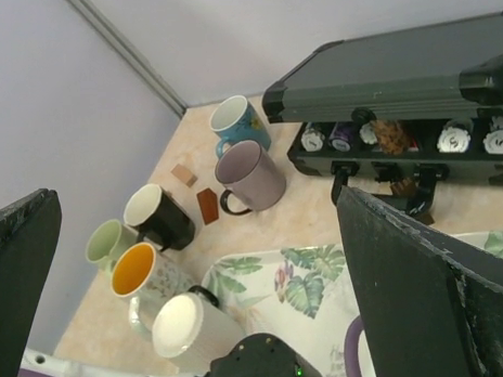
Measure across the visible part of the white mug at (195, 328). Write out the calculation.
Actual span ~ 8.7 cm
Edges: (164, 357), (219, 308)
Span in pixels = sqrt((219 - 164)**2 + (357 - 308)**2) = 74 px
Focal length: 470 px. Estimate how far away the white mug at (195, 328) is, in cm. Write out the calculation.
Distance = focal length * actual span / span in pixels = 470 * 8.7 / 74 = 55.3 cm
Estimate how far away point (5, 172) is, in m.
0.89
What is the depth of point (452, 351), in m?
0.08
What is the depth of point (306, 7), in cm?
80.9
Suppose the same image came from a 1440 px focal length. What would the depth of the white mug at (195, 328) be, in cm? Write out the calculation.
Distance = focal length * actual span / span in pixels = 1440 * 8.7 / 74 = 169.3 cm
